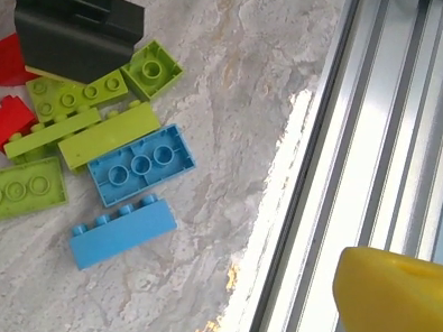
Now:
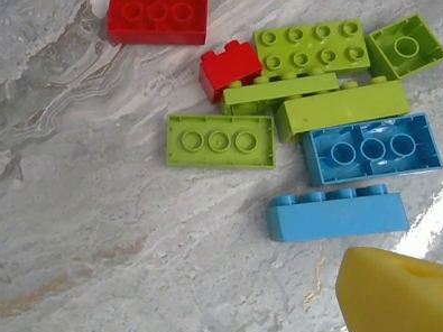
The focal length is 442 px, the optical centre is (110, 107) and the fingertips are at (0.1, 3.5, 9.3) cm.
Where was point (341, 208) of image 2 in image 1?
[123, 224]
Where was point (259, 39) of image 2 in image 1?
[31, 89]
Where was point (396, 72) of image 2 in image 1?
[147, 93]
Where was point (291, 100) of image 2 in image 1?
[64, 140]
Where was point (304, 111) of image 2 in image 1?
[75, 148]
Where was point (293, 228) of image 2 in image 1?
[87, 253]
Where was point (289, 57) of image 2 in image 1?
[59, 100]
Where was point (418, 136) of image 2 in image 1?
[175, 143]
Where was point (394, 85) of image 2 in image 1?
[145, 106]
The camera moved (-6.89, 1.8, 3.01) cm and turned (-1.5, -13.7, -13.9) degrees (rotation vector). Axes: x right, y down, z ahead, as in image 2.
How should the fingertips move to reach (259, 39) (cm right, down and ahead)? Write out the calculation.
Match in image 1: (31, 89)
Lens distortion: small
Without the rotation = (31, 89) rotated by (1.5, 13.7, 13.9) degrees = (144, 72)
Shift in x = 144 − 259 = -115 px
Pixels from centre = 144 − 110 = 34 px
Depth = (focal length × move right − pixels from centre × move ahead) / shift = (442 × (-6.89) − 34 × 3.01) / (-115) = (-3045.38 − 102.34) / (-115) = -3147.72 / (-115) = 27.4 cm
Right of the camera = (x − centre x) × depth / focal length = (259 − 110) × 27.4 / 442 = 9.2 cm
Down from the camera = (y − centre y) × depth / focal length = (39 − 107) × 27.4 / 442 = -4.2 cm
Offset = (right, down, depth) − fingertips = (9.2, -4.2, 27.4) − (0.1, 3.5, 9.3) = (9.1, -7.7, 18.1) cm
Is that point where the fingertips would close? no
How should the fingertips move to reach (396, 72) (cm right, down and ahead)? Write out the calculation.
Match in image 1: (147, 93)
Lens distortion: small
Without the rotation = (147, 93) rotated by (1.5, 13.7, 13.9) degrees = (261, 104)
Shift in x = 261 − 396 = -135 px
Pixels from centre = 261 − 110 = 151 px
Depth = (focal length × move right − pixels from centre × move ahead) / shift = (442 × (-6.89) − 151 × 3.01) / (-135) = (-3045.38 − 454.51) / (-135) = -3499.89 / (-135) = 25.9 cm
Right of the camera ≈ 17.0 cm
Down from the camera ≈ -2.1 cm
Offset = (right, down, depth) − fingertips = (17.0, -2.1, 25.9) − (0.1, 3.5, 9.3) = (16.9, -5.6, 16.6) cm
Is that point where the fingertips would close? no
